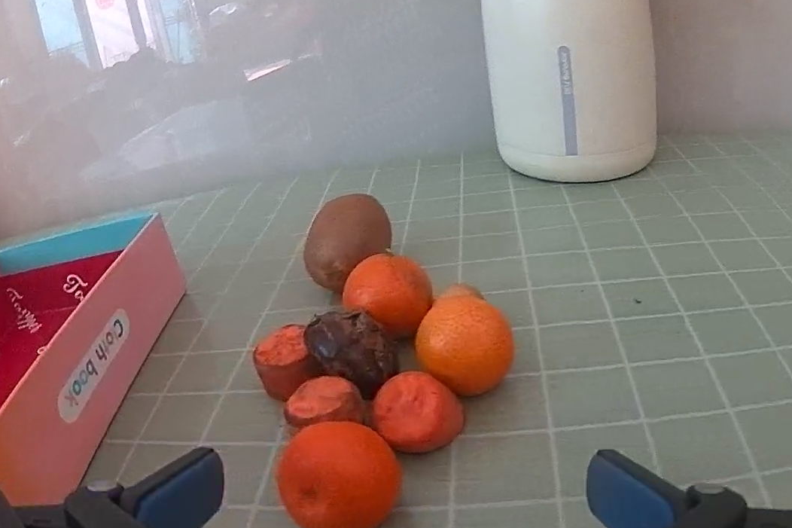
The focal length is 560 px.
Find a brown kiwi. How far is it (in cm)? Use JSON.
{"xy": [351, 230], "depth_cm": 28.4}
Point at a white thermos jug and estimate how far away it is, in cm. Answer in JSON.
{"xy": [568, 39], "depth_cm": 31.8}
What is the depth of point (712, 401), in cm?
19.3
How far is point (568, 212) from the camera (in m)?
0.341
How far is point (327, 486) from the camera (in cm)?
15.8
